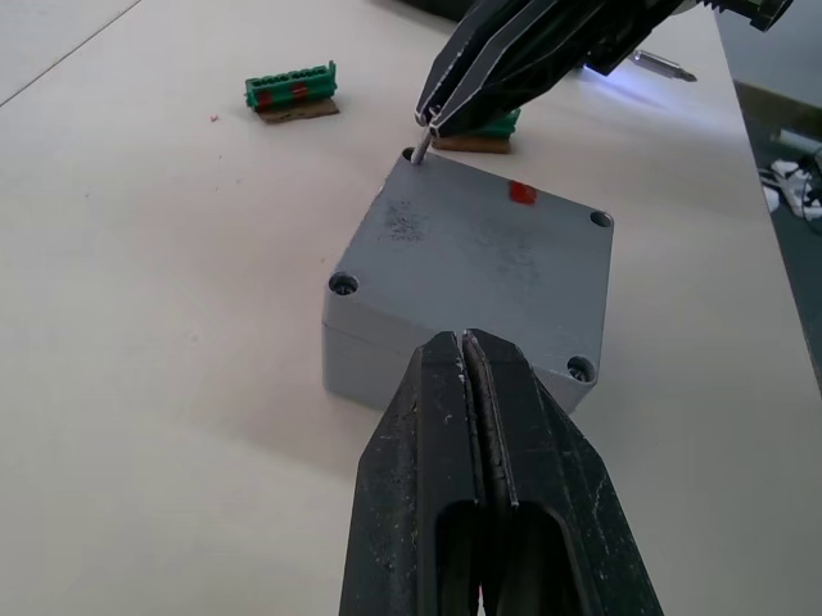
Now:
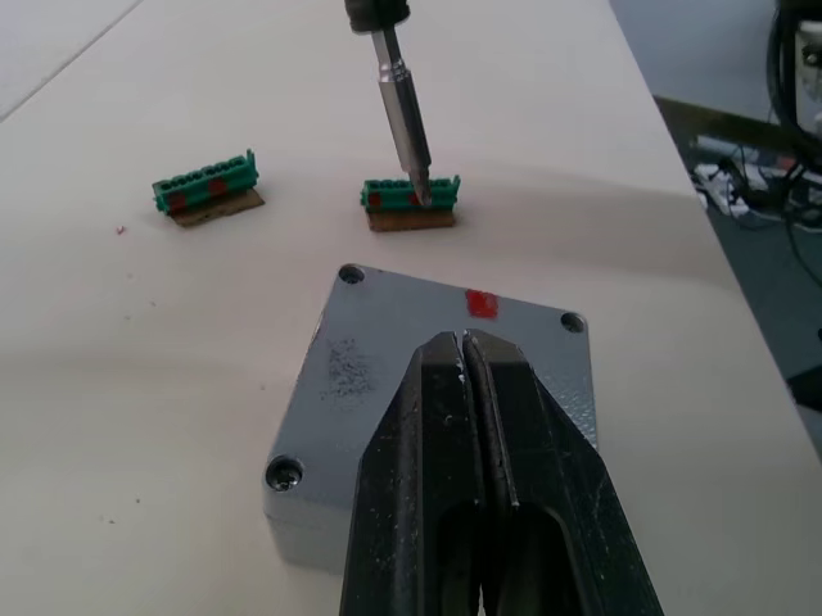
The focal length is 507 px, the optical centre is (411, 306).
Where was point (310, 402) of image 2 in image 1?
[369, 240]
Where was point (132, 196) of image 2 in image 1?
[225, 94]
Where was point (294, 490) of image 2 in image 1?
[351, 297]
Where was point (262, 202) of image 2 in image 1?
[338, 111]
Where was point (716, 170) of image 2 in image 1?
[795, 167]
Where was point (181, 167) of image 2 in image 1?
[269, 71]
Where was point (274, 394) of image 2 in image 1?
[332, 262]
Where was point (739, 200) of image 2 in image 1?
[815, 202]
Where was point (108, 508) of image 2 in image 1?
[192, 324]
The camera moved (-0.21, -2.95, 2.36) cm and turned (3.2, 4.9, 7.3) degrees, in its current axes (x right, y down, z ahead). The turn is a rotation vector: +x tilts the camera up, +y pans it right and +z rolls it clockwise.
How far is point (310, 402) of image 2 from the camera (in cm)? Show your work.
In image 1: (369, 240)
Lens distortion: small
Without the rotation = (369, 240) rotated by (-3.2, -4.9, -7.3) degrees = (319, 277)
Disparity in y = 277 − 402 = -125 px
Pixels from centre = 277 − 306 = -29 px
Depth = (focal length × move down − pixels from centre × move ahead) ÷ disparity = (507 × (-2.95) − (-29) × 2.36) ÷ (-125) = (-1495.65 − (-68.44)) ÷ (-125) = -1427.21 ÷ (-125) = 11.4 cm
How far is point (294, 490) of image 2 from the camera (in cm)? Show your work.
In image 1: (351, 297)
Lens distortion: small
Without the rotation = (351, 297) rotated by (-3.2, -4.9, -7.3) degrees = (308, 336)
Disparity in y = 336 − 490 = -154 px
Pixels from centre = 336 − 306 = 30 px
Depth = (focal length × move down − pixels from centre × move ahead) ÷ disparity = (507 × (-2.95) − 30 × 2.36) ÷ (-154) = (-1495.65 − 70.8) ÷ (-154) = -1566.45 ÷ (-154) = 10.2 cm
